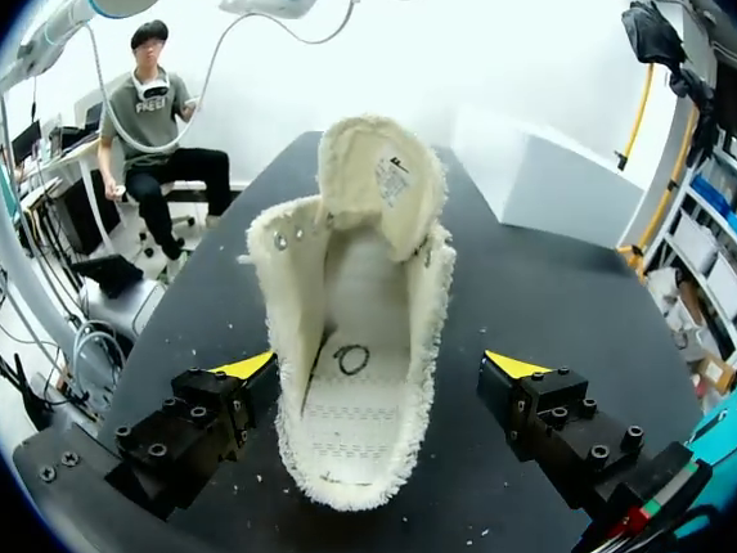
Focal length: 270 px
quick check: point column 530, row 439 or point column 282, row 253 closer to cam? point column 530, row 439
Please estimate how far point column 282, row 253 lies from point column 509, row 412. Report lengths in meters. 0.127 m
I need the depth offset of point column 439, row 120 relative to point column 509, row 412, please. Report lengths in meters. 1.204 m
